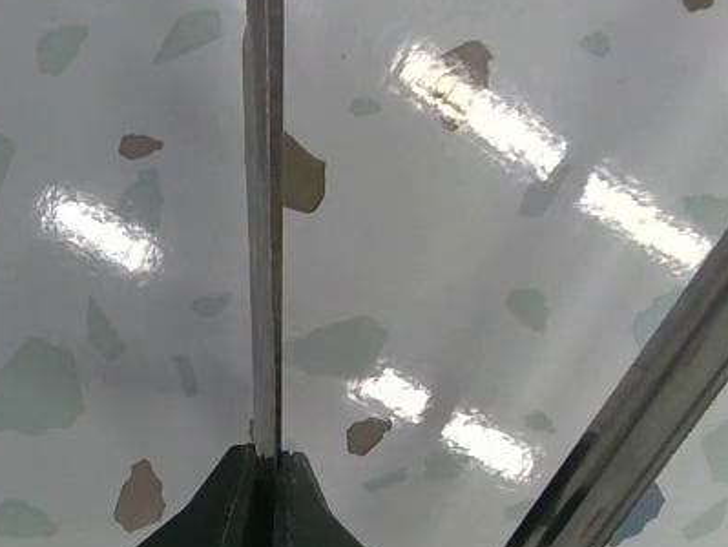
Query: So is the surface at (225, 285) further from the camera than 0.07 metres, would you say? Write 1 for yes and 0 for no.
Result: 1
Query: Distance between the surface at (373, 361) and the surface at (493, 533) please
Result: 0.059 metres
Query: I'm trying to tell which is farther from the camera, the surface at (422, 79) or the surface at (493, 533).
Result: the surface at (493, 533)
Query: is the surface at (365, 263) further away than 0.1 metres from cam
Write 1 for yes and 0 for no.
Result: 1
Query: Judging from the image, how far is the surface at (493, 172) from the surface at (365, 263)?
Result: 0.033 metres
